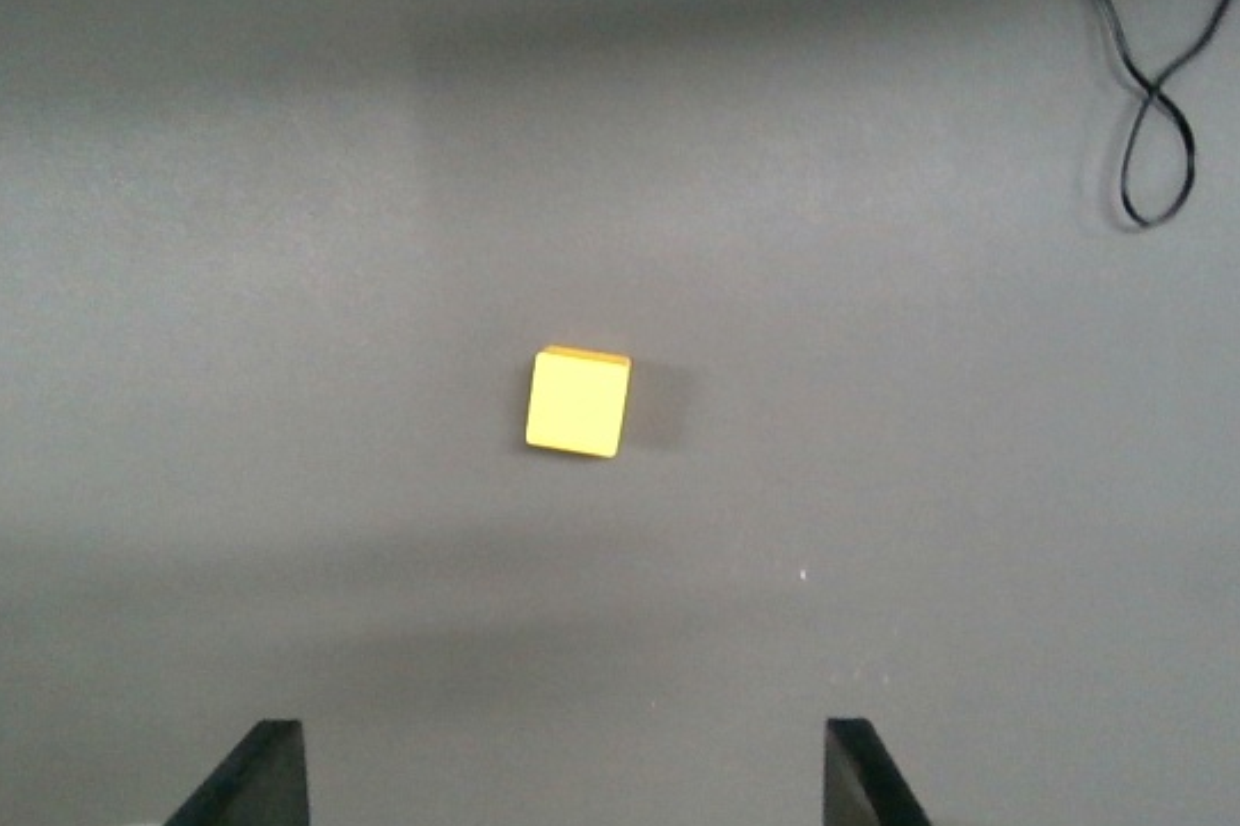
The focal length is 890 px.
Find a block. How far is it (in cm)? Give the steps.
Location: (575, 401)
Opposite edges: (570, 453), (585, 351)
Size in the image = sqrt((585 - 570)^2 + (453 - 351)^2) = 103 px
Actual size ≈ 5.6 cm
Distance = focal length * actual size / size in the image = 890 * 5.6 / 103 = 48.4 cm
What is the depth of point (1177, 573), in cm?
52.7
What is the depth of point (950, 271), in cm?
50.3
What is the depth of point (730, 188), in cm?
50.2
